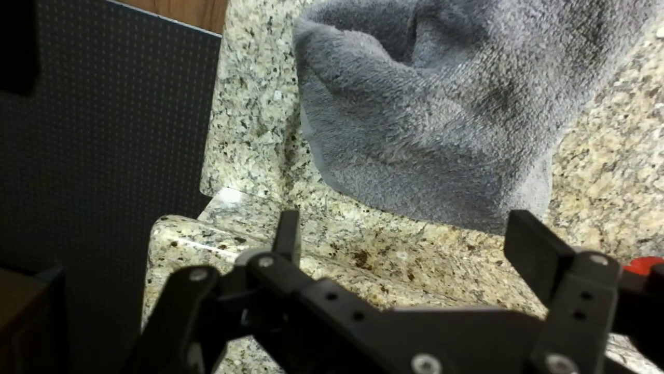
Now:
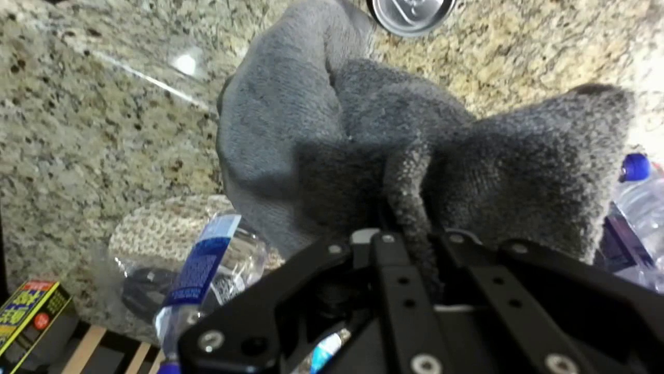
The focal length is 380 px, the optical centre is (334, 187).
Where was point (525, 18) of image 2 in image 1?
[625, 135]
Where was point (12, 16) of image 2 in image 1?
[174, 243]
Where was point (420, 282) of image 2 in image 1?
on the gripper
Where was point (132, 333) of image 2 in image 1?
out of view
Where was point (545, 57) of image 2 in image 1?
[654, 163]
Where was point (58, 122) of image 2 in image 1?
hidden
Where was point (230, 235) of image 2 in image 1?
out of view
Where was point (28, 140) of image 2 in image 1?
hidden
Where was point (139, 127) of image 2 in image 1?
hidden
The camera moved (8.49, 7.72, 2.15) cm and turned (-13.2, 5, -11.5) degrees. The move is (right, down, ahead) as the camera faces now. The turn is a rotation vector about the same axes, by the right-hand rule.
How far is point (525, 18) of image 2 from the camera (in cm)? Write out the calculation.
Same point in image 1: (625, 135)
Lens distortion: small
With the camera's turn undone = (625, 135) rotated by (13.2, -5, 11.5) degrees = (599, 104)
Shift in y = 104 - 18 = 86 px
Pixels from centre = 104 - 187 = -83 px
Depth = (focal length × move down - pixels from centre × move ahead) / shift = (380 × 7.72 - (-83) × 2.15) / 86 = (2933.6 - (-178.45)) / 86 = 3112.05 / 86 = 36.2 cm
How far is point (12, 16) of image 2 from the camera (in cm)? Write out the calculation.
Same point in image 1: (174, 243)
Lens distortion: small
With the camera's turn undone = (174, 243) rotated by (13.2, -5, 11.5) degrees = (134, 118)
Shift in x = 134 - 12 = 122 px
Pixels from centre = 134 - 334 = -200 px
Depth = (focal length × move right - pixels from centre × move ahead) / shift = (380 × 8.49 - (-200) × 2.15) / 122 = (3226.2 - (-430)) / 122 = 3656.2 / 122 = 30.0 cm
